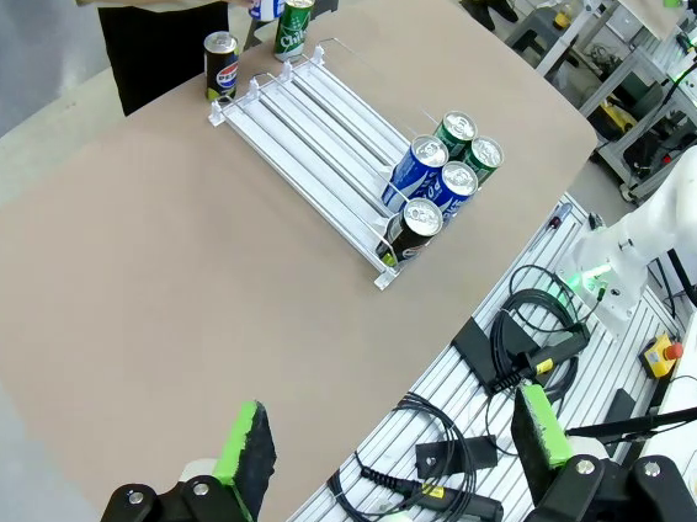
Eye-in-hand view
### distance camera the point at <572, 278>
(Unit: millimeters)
898 millimeters

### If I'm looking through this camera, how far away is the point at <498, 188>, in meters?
0.752 meters

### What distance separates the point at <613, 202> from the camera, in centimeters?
215.8 centimeters

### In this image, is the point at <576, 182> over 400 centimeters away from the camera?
no

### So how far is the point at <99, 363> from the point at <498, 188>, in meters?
0.684 meters

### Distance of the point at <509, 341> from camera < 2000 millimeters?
yes

